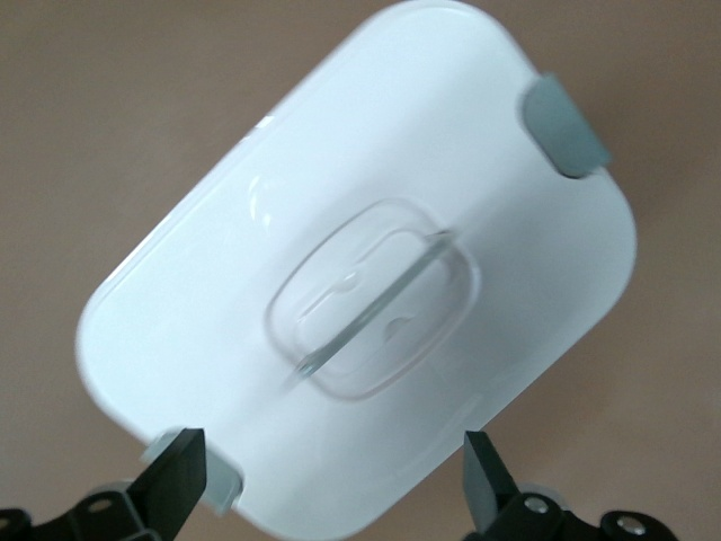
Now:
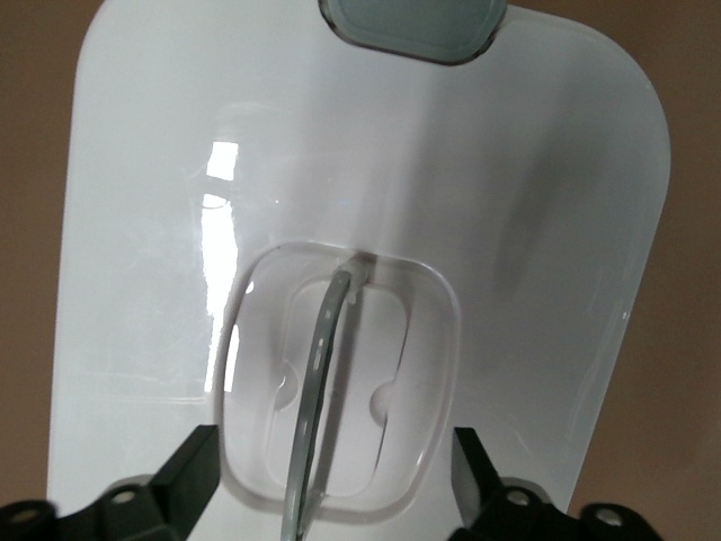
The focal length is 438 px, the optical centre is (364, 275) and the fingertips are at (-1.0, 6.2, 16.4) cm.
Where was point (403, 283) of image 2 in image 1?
[455, 267]
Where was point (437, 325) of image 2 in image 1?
[452, 304]
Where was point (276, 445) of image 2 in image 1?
[313, 316]
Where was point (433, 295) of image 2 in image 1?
[462, 286]
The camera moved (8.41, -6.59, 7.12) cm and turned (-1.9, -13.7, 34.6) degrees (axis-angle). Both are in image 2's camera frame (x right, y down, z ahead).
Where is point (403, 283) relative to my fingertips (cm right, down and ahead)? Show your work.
Same point in image 1: (455, 267)
Lens distortion: small
Without the rotation = (455, 267) rotated by (1.9, 13.7, -34.6) degrees = (538, 165)
Parallax in x = 538 - 403 = 135 px
Pixels from centre = 538 - 364 = 174 px
Depth = (focal length * move right - pixels from centre * move ahead) / parallax = (438 * 8.41 - 174 * 7.12) / 135 = (3683.58 - 1238.88) / 135 = 2444.7 / 135 = 18.1 cm
Right of the camera = (x - centre x) * depth / focal length = (403 - 364) * 18.1 / 438 = 1.6 cm
Down from the camera = (y - centre y) * depth / focal length = (283 - 275) * 18.1 / 438 = 0.3 cm
Offset = (right, down, depth) - fingertips = (1.6, 0.3, 18.1) - (-1.0, 6.2, 16.4) = (2.6, -5.9, 1.7) cm
If I closed now, would that point be between the fingertips? no
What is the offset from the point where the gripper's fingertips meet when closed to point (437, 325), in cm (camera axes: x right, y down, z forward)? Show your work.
Same point in image 1: (452, 304)
Lens distortion: small
Without the rotation = (452, 304) rotated by (1.9, 13.7, -34.6) degrees = (559, 200)
Parallax in y = 200 - 325 = -125 px
Pixels from centre = 200 - 275 = -75 px
Depth = (focal length * move down - pixels from centre * move ahead) / parallax = (438 * (-6.59) - (-75) * 7.12) / (-125) = (-2886.42 - (-534)) / (-125) = -2352.42 / (-125) = 18.8 cm
Right of the camera = (x - centre x) * depth / focal length = (437 - 364) * 18.8 / 438 = 3.1 cm
Down from the camera = (y - centre y) * depth / focal length = (325 - 275) * 18.8 / 438 = 2.1 cm
Offset = (right, down, depth) - fingertips = (3.1, 2.1, 18.8) - (-1.0, 6.2, 16.4) = (4.1, -4.1, 2.4) cm
If I closed now, would that point be between the fingertips? no
